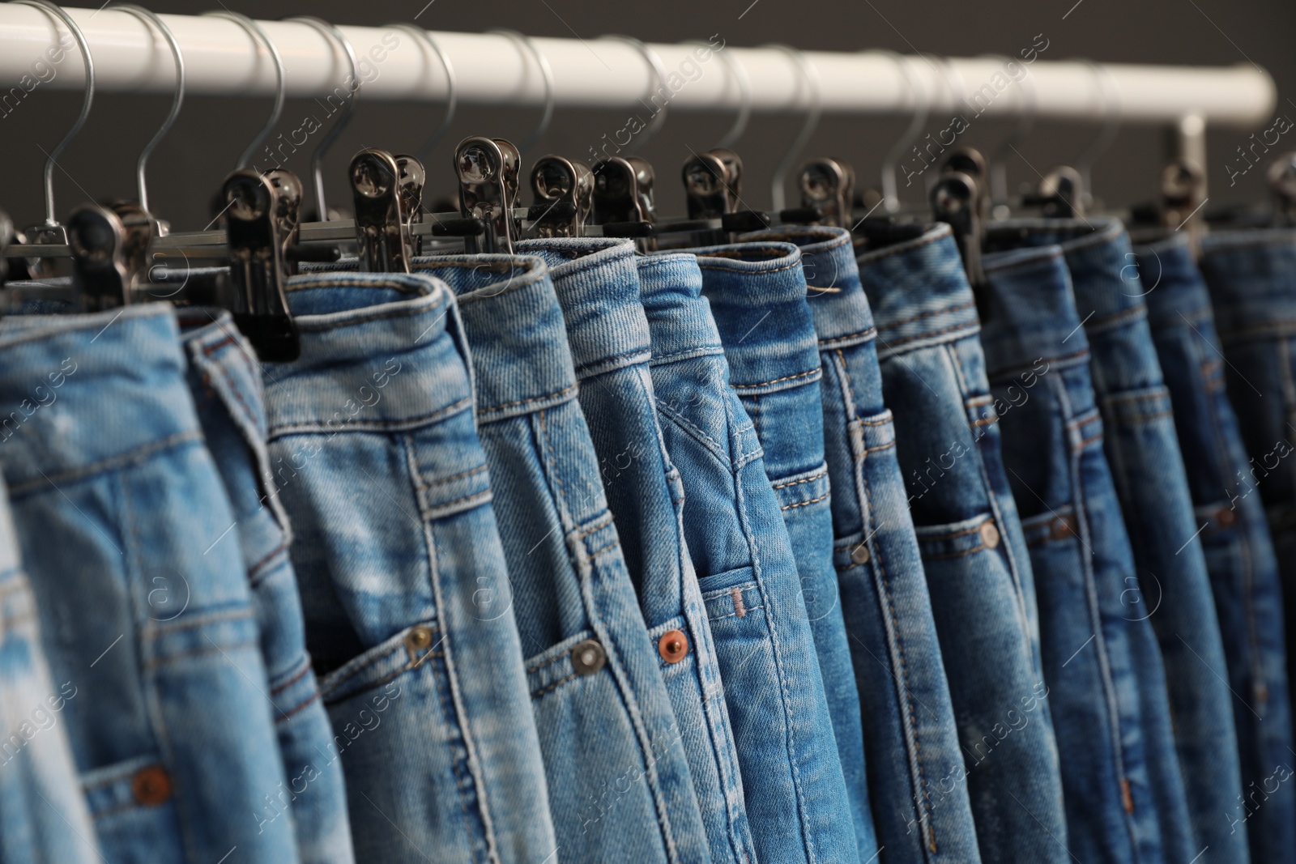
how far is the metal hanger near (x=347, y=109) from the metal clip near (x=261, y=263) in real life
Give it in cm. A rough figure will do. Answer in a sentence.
From the metal clip near (x=261, y=263) to the metal hanger near (x=347, y=109) it is 21 centimeters.
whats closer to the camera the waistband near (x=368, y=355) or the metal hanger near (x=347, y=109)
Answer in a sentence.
When the waistband near (x=368, y=355) and the metal hanger near (x=347, y=109) are compared by distance to the camera, the closer is the waistband.
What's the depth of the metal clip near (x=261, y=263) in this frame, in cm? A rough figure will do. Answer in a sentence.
The metal clip near (x=261, y=263) has a depth from the camera of 59 centimeters.
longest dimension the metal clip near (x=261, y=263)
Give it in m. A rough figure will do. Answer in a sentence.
The object referred to as the metal clip near (x=261, y=263) is roughly 0.06 meters long.
